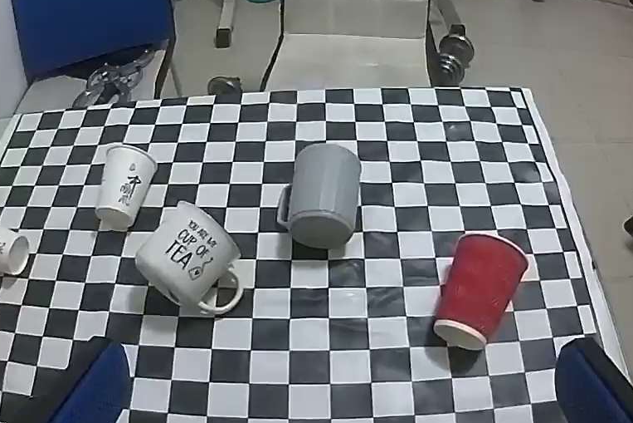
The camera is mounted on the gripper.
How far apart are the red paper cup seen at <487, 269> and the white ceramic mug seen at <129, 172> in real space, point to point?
0.455 m

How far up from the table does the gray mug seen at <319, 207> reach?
0.079 m

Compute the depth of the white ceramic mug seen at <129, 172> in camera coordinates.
0.623 m

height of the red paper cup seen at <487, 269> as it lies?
0.083 m

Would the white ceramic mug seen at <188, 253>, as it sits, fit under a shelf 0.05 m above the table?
No

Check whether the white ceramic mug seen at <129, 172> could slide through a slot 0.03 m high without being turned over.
No

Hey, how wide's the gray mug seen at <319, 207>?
0.090 m

